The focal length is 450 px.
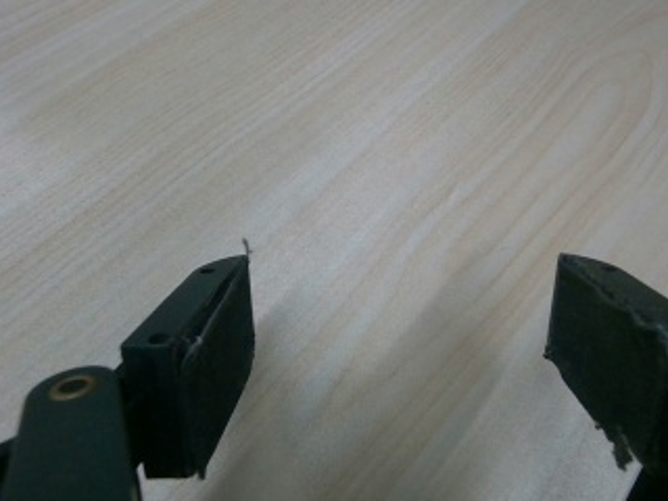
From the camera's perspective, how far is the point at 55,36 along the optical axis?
0.15 metres

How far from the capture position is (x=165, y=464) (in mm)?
67

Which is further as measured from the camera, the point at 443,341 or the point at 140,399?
the point at 443,341

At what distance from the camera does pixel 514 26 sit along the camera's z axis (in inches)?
6.55

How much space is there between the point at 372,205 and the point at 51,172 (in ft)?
0.30

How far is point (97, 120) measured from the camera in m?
0.14

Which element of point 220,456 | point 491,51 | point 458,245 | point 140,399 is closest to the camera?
point 140,399

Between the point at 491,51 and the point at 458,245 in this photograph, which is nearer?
the point at 458,245

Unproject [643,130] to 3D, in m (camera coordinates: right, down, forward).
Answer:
(0.108, -0.042, 0.149)

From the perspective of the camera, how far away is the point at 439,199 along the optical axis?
0.13 meters

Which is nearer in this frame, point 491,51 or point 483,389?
point 483,389

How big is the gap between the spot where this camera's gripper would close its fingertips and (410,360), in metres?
0.02

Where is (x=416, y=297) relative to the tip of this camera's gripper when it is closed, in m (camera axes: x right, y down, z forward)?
(0.004, 0.005, 0.009)

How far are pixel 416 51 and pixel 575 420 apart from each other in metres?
0.13

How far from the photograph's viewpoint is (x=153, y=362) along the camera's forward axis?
0.210 feet

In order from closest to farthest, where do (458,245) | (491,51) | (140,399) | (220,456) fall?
(140,399), (220,456), (458,245), (491,51)

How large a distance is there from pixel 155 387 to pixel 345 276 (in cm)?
6.6

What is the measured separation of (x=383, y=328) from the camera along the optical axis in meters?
0.12

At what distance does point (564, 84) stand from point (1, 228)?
0.18m

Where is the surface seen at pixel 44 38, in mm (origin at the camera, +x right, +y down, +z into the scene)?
(-93, -68, 152)

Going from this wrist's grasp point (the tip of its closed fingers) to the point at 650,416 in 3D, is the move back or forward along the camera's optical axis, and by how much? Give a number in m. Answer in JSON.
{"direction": "back", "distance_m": 0.049}

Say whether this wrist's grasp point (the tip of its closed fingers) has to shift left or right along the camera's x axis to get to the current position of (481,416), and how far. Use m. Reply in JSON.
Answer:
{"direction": "right", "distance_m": 0.018}

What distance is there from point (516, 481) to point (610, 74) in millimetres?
145

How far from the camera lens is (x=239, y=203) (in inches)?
5.15

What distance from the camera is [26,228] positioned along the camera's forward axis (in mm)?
125

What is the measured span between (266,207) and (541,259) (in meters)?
0.08

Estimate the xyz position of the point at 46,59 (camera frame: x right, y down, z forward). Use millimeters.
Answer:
(-90, -60, 149)
